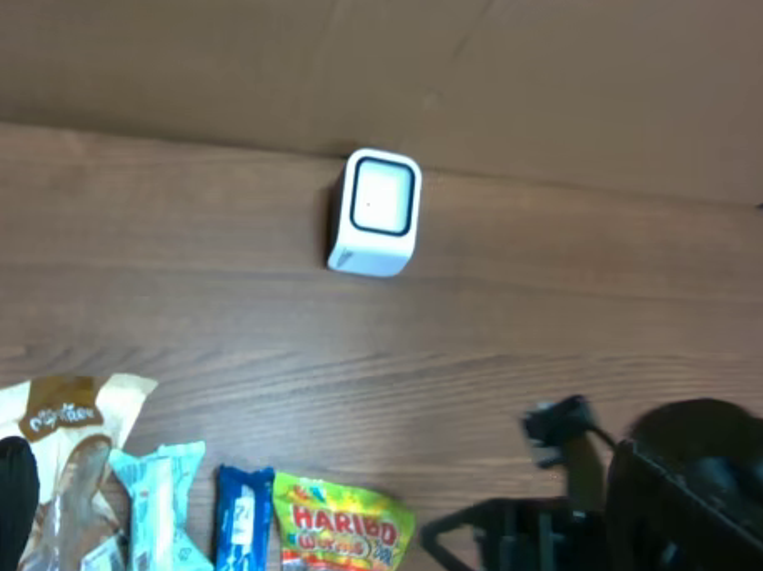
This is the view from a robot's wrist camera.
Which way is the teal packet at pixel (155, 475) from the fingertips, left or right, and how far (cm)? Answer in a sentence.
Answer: It's 13.6 cm left.
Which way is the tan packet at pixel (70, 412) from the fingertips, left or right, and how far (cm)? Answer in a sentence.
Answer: It's 20.4 cm left.
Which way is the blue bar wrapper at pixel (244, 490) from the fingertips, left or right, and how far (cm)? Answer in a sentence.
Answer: It's 6.4 cm left.
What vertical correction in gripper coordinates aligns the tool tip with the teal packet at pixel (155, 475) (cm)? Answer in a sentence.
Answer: Move the gripper 27.9 cm down.
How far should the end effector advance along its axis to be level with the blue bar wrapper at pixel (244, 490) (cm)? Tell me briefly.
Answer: 28.1 cm in the pointing direction.
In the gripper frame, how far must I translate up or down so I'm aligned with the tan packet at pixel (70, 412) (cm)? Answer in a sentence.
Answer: Move 22.4 cm down.
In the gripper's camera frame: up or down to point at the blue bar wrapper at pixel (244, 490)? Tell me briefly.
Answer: Down, in its own frame.
